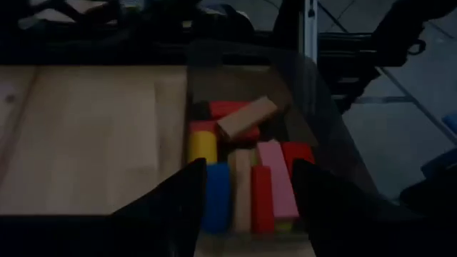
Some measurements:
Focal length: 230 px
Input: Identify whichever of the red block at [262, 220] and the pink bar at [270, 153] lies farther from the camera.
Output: The pink bar
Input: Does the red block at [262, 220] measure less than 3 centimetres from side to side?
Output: Yes
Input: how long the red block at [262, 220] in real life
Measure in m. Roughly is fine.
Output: 0.05 metres
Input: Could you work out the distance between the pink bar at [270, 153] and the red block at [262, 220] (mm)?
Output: 63 millimetres
